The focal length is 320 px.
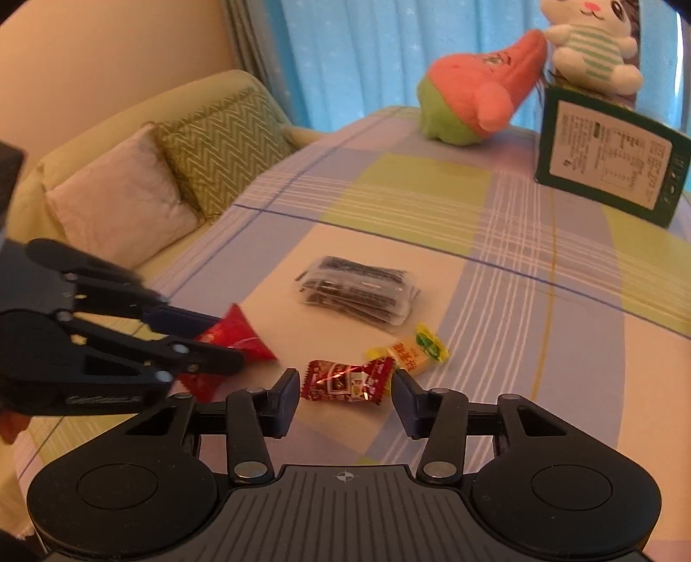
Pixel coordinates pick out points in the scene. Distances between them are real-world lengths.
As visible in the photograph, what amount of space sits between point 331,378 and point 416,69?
827mm

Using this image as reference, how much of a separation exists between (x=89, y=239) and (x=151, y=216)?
0.744ft

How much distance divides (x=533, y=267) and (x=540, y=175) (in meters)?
0.16

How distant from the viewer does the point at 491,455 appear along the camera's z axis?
14.6 centimetres

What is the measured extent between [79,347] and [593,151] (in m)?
0.45

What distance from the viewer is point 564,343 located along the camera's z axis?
185mm

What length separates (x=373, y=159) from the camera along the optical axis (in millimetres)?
393

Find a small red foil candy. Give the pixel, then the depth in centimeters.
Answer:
(348, 383), 17.6 centimeters

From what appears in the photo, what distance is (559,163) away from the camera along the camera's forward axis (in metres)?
0.29

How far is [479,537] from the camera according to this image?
0.124 ft

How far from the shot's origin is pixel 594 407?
150 millimetres

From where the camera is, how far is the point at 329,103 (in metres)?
1.03

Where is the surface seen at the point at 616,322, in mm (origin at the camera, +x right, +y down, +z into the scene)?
(210, 18, 185)

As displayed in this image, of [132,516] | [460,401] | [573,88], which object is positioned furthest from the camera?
[573,88]

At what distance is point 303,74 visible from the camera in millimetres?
1000

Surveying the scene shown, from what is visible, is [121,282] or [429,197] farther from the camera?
[429,197]

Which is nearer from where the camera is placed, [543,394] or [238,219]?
[543,394]

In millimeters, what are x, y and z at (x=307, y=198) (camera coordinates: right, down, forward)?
(-40, -111, 346)
